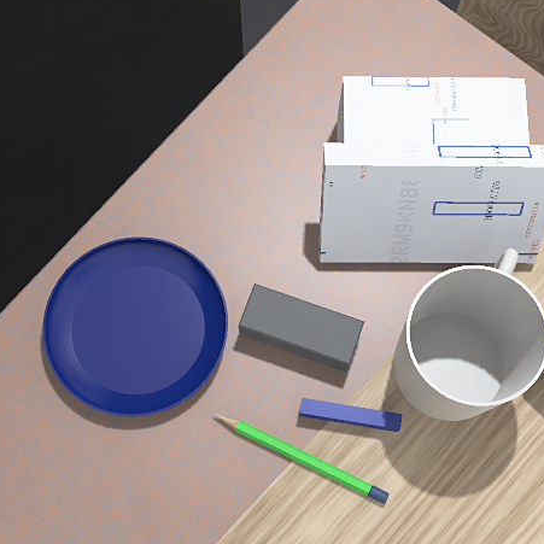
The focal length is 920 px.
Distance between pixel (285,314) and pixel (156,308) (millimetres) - 105 mm
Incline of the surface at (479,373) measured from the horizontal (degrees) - 0 degrees
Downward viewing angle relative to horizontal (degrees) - 73 degrees
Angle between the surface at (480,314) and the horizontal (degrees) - 87 degrees
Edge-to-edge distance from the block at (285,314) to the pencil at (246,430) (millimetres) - 62 mm
